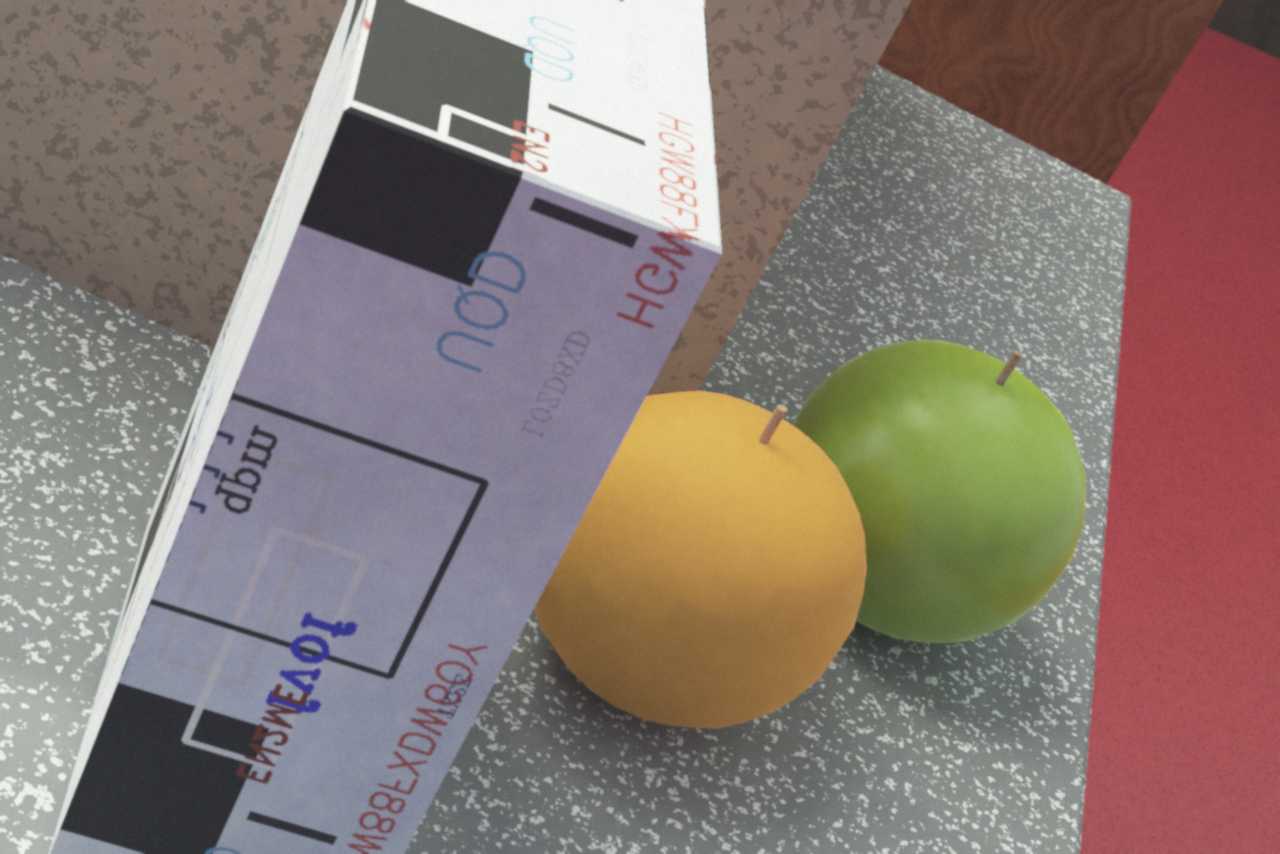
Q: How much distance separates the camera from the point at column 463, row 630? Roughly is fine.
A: 38 centimeters
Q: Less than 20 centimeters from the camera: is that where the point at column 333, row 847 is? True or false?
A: false
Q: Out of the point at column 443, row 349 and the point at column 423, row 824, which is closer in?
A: the point at column 443, row 349
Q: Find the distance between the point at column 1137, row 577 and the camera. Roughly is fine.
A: 230 centimeters
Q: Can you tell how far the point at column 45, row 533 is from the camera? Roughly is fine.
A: 48 centimeters
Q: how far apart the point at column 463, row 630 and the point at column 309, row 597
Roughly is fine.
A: 3 centimeters
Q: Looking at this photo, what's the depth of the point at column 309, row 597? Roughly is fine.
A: 37 centimeters
